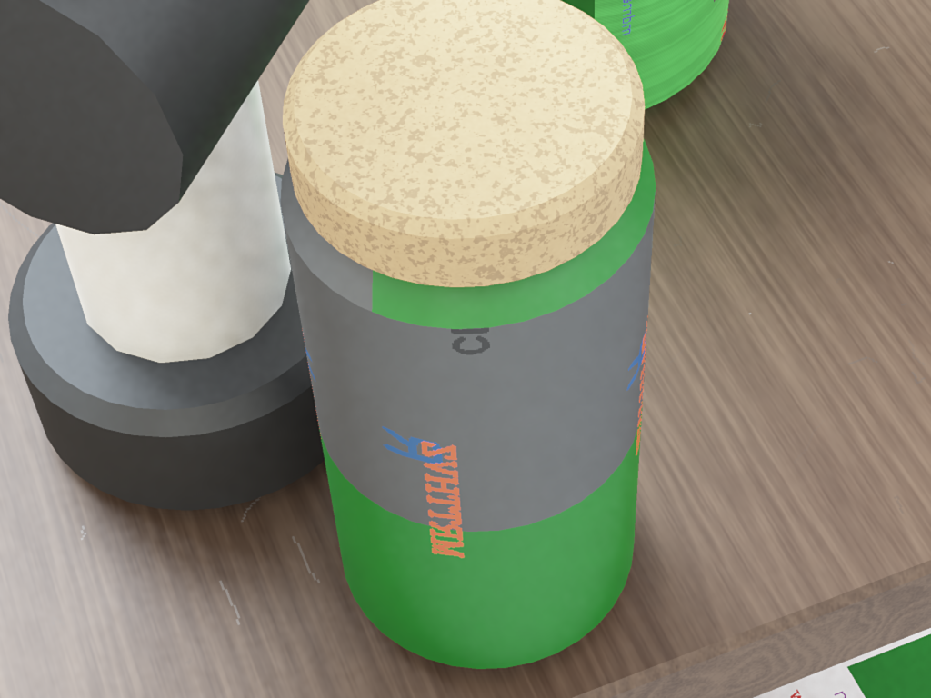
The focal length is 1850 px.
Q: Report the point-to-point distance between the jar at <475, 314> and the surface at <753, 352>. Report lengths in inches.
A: 6.0
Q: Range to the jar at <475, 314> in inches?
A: 11.1
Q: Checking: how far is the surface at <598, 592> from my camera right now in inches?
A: 14.3
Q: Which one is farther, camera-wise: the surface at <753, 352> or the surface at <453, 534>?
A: surface at <753, 352>
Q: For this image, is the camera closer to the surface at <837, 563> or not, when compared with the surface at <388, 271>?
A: No.
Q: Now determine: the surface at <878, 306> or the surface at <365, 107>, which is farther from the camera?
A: surface at <878, 306>
